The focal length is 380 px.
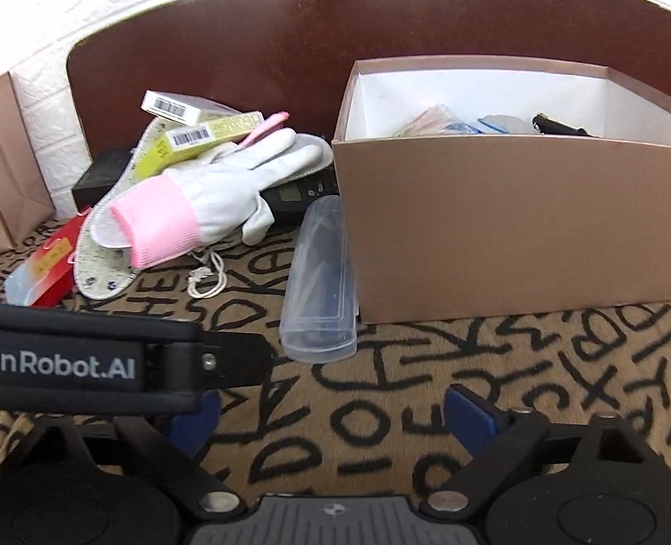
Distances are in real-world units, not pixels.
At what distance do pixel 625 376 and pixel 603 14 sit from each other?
40.9cm

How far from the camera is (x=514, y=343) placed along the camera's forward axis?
206 millimetres

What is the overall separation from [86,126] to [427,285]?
0.499 m

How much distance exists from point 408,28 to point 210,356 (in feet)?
1.317

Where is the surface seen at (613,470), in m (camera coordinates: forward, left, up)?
(0.053, -0.053, -0.037)

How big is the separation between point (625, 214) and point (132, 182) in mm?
398

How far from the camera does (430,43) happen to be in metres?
0.357

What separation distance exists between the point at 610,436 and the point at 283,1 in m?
0.447

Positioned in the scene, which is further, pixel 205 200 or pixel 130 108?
pixel 130 108

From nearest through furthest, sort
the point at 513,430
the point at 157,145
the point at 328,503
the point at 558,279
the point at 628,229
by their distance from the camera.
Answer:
the point at 328,503 < the point at 513,430 < the point at 628,229 < the point at 558,279 < the point at 157,145

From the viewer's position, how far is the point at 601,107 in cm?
35.0

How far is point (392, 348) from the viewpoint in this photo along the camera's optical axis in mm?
219

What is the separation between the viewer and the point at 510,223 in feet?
0.604

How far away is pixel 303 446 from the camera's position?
171mm

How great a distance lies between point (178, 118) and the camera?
1.023 feet

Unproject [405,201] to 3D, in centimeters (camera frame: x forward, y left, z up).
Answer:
(18.3, -3.4, 3.4)

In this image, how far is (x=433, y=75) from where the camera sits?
0.368m

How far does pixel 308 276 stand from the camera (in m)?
0.243

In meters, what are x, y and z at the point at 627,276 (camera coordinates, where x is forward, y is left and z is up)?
(0.197, -0.185, 0.000)

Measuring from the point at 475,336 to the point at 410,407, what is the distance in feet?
0.205

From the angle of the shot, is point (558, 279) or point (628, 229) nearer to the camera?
point (628, 229)

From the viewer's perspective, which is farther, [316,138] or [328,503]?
[316,138]

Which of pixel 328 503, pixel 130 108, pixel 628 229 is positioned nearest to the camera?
pixel 328 503
